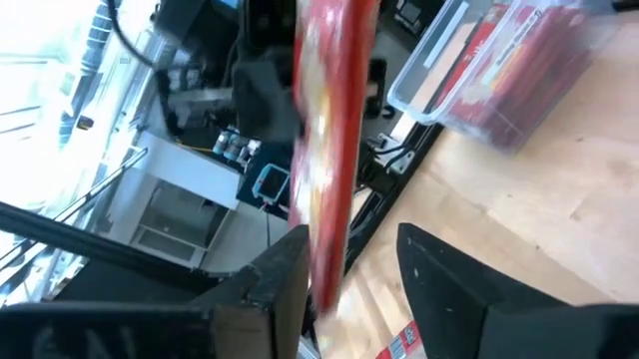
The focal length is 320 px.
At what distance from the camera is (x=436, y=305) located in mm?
77

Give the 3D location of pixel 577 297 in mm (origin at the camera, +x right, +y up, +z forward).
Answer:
(248, -112, 307)

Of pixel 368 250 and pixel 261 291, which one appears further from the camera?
pixel 368 250

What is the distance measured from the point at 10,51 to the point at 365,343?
4.030m

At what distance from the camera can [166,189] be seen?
498.6 centimetres

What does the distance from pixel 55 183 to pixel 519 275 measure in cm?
494.8

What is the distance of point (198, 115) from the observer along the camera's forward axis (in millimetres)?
247

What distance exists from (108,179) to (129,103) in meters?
1.109

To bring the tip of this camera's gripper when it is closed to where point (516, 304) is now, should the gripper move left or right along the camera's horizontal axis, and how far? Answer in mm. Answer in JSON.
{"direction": "right", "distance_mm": 24}

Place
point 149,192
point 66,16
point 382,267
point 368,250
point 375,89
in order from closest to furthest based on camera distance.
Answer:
point 375,89
point 382,267
point 368,250
point 66,16
point 149,192

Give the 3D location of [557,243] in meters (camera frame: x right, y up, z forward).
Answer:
(0.255, -0.067, 0.343)

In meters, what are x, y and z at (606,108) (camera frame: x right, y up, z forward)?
(0.324, 0.083, 0.361)

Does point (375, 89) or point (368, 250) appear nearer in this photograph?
point (375, 89)

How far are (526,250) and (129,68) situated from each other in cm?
475.7

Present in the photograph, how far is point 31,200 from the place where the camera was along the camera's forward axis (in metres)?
3.673

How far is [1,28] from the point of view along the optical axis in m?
2.734

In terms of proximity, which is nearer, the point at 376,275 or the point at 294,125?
the point at 294,125

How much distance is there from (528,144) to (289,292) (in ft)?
1.531

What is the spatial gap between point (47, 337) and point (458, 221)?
50.6 cm

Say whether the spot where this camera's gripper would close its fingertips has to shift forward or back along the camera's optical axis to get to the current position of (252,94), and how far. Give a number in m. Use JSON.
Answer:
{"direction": "forward", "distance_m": 0.118}

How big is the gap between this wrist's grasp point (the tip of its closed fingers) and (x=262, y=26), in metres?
0.194

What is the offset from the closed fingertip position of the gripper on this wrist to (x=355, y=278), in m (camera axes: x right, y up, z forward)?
(0.061, -0.179, 0.544)

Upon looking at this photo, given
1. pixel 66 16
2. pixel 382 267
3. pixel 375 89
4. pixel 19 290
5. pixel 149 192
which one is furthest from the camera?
pixel 149 192

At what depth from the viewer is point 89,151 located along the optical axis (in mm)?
4089

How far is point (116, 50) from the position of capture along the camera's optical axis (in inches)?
148.85

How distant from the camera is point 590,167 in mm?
348

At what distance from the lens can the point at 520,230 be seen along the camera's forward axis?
0.386m
